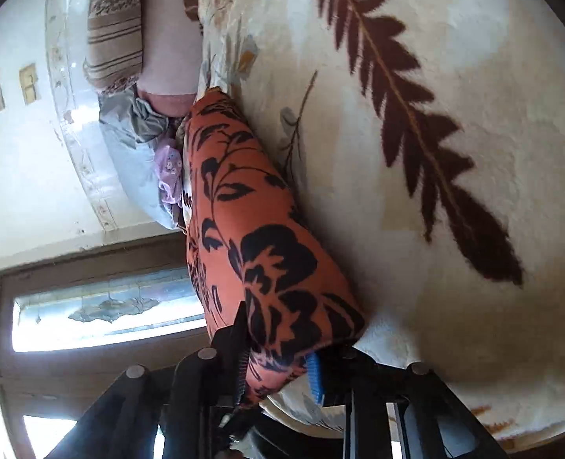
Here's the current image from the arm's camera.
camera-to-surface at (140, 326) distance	96.0 centimeters.
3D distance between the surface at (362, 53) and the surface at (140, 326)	126.6 centimeters.
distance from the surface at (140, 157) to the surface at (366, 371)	82.7 centimeters.
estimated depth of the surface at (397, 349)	7.8 centimeters.
